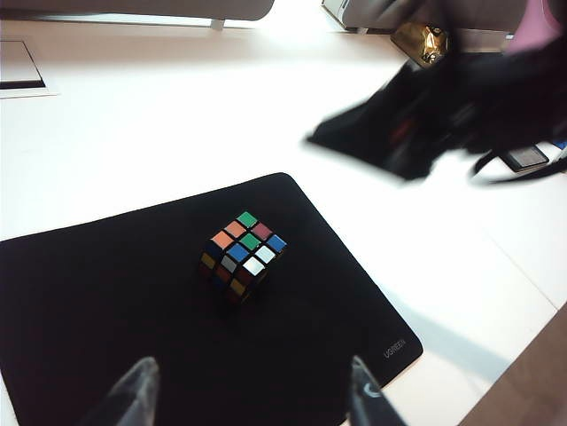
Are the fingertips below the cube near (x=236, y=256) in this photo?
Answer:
yes
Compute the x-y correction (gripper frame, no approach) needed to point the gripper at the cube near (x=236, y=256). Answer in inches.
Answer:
left: 1.7 in and down: 5.3 in
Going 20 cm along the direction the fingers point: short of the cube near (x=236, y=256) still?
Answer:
yes
